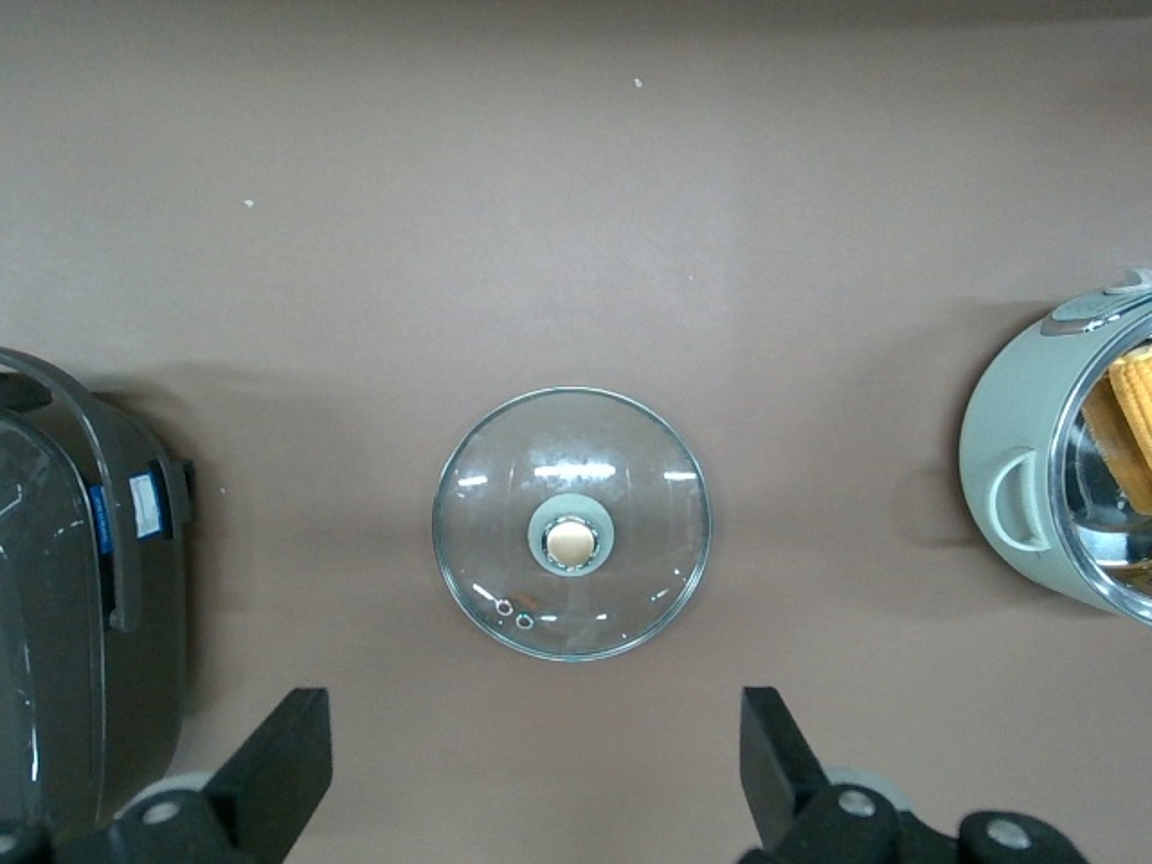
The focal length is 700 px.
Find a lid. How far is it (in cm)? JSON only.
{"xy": [573, 521], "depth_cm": 55.7}
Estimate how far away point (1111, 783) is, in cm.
62.2
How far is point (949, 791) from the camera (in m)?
0.622
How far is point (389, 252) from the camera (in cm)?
58.3
